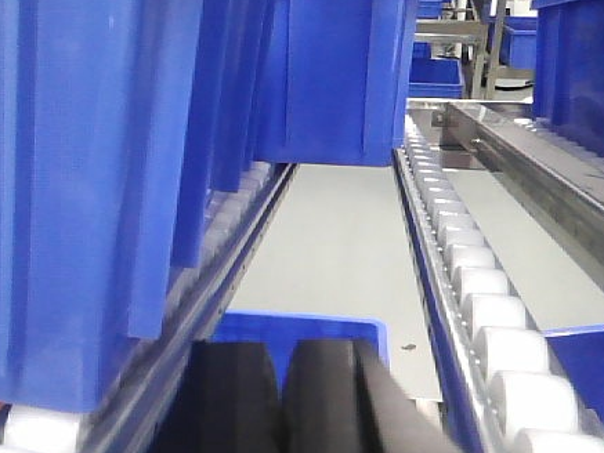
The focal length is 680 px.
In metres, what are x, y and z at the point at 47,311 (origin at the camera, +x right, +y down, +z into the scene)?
(-0.076, 0.026, 0.203)

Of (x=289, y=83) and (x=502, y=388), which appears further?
(x=289, y=83)

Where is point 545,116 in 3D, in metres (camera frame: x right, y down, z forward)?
(0.301, -0.137, 0.861)

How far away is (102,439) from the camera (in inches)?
9.04

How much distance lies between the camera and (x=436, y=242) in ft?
1.316

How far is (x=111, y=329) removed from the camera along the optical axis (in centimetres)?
21.9

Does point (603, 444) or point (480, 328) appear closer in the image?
point (603, 444)

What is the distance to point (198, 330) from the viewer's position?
368 mm

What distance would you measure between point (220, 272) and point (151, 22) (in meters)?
0.250

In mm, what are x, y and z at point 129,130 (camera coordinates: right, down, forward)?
(-49, -28, 192)

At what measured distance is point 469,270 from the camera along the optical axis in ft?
1.070

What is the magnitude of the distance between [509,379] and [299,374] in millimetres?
190

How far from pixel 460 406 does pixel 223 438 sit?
0.760 ft

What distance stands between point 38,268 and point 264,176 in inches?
18.56

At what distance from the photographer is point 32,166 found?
18.7cm

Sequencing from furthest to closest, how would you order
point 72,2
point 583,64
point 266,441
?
1. point 583,64
2. point 72,2
3. point 266,441

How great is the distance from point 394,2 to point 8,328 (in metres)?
0.450

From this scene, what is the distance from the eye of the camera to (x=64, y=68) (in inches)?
7.09

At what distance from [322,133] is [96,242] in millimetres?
420

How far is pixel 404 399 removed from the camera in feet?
0.324

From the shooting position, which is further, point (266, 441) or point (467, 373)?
point (467, 373)

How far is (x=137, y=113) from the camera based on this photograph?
0.641ft

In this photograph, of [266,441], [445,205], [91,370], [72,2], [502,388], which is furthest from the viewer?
[445,205]
